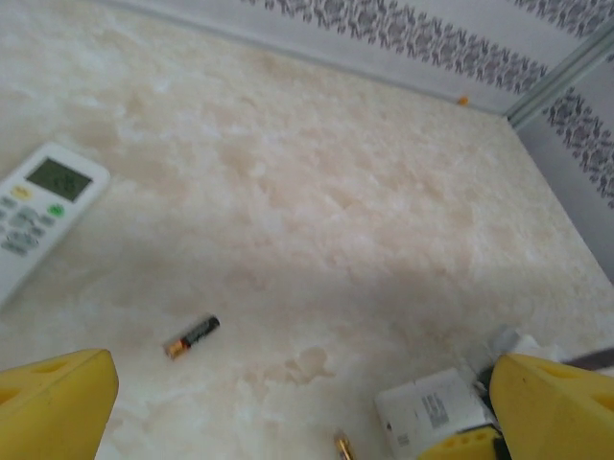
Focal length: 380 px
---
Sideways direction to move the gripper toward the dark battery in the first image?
Left.
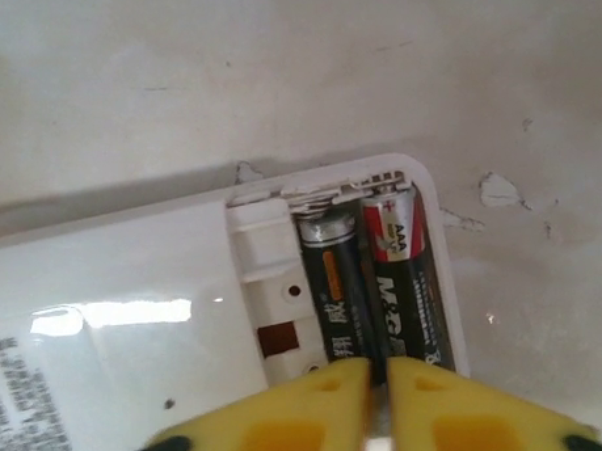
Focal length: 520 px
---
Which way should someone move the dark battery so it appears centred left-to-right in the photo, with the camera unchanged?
Left.
